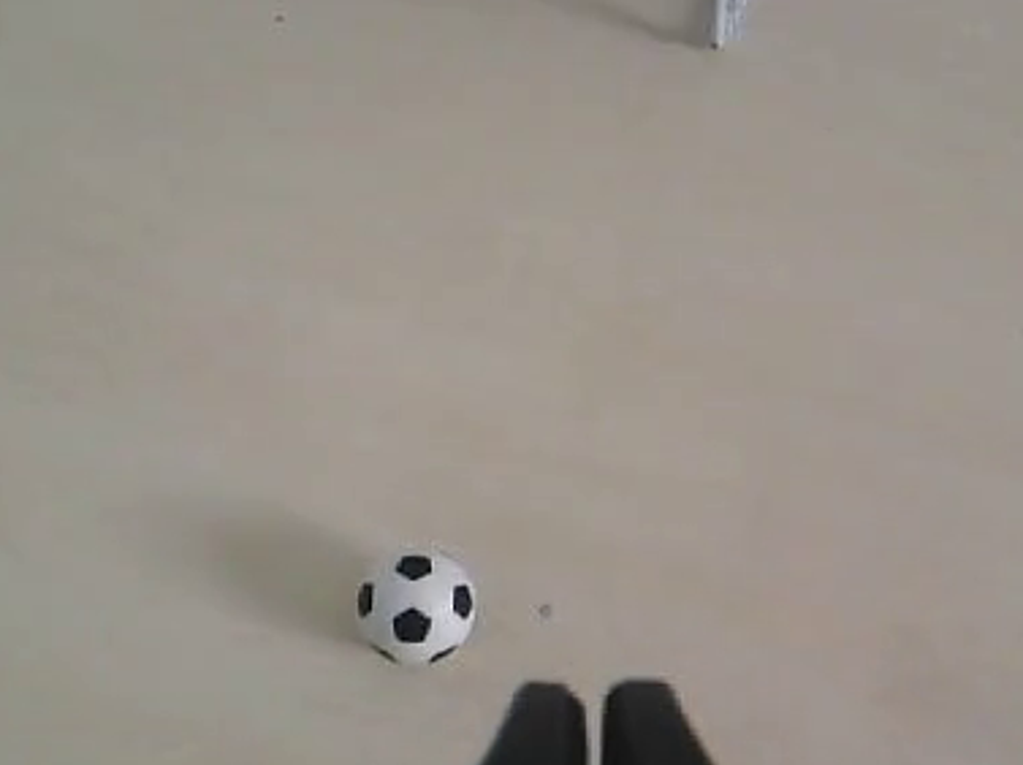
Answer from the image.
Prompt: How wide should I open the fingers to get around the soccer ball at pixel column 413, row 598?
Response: 34mm or so.

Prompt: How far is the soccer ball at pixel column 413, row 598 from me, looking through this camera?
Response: 390mm or so.

